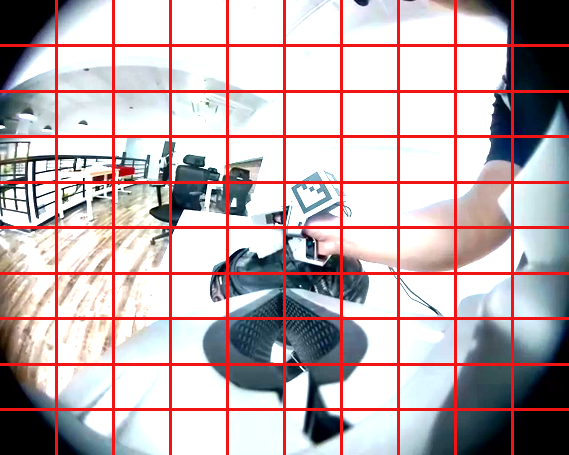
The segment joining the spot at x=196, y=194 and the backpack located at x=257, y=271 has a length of 1.51 meters.
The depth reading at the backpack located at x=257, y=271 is 0.31 meters.
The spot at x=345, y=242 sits 0.20 meters from the camera.
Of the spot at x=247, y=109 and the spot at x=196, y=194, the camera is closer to the spot at x=196, y=194.
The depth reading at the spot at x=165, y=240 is 1.51 meters.
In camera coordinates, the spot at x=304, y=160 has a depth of 1.37 meters.
